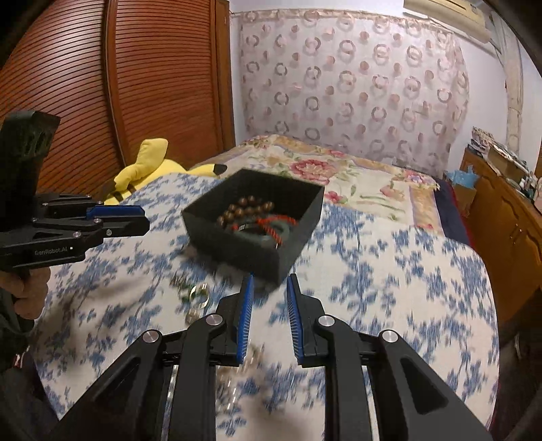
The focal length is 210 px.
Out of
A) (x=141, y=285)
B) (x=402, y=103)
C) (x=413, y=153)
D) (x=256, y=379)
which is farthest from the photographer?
(x=413, y=153)

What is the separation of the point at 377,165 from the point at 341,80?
39.95 inches

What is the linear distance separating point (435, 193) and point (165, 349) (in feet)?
4.263

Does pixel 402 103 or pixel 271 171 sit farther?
pixel 402 103

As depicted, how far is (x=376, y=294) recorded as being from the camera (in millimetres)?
195

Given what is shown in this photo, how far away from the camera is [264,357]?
15.4cm

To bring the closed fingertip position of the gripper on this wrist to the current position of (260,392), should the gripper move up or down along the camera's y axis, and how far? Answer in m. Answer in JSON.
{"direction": "down", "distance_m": 0.094}

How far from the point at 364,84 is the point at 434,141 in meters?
0.836

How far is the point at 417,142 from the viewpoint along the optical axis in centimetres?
146.7

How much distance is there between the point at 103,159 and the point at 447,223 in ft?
5.156

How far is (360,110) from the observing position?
5.198ft

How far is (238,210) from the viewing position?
0.261 m

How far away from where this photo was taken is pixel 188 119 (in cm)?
100.0

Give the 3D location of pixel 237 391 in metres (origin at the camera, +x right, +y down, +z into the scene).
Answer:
(-0.026, 0.131, 0.130)

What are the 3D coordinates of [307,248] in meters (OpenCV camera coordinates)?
(0.046, 0.024, 0.252)

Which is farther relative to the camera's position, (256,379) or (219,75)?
(219,75)

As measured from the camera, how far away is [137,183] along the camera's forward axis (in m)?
0.599

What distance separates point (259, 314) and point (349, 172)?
1.070 m

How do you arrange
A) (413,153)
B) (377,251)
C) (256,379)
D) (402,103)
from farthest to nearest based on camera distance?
1. (413,153)
2. (402,103)
3. (377,251)
4. (256,379)

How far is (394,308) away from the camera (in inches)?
7.03

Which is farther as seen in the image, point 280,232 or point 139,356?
point 280,232

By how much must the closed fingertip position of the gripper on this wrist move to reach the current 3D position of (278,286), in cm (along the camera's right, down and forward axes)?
(0.8, 2.3, 8.2)

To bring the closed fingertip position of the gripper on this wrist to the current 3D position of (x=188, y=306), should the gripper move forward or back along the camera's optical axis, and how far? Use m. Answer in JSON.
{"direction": "forward", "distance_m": 0.064}

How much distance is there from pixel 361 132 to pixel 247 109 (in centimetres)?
124.5

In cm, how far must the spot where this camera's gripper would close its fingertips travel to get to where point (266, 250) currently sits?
5.3

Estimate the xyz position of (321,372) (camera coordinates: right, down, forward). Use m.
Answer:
(0.043, 0.119, 0.140)

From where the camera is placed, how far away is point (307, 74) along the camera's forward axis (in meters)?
1.568
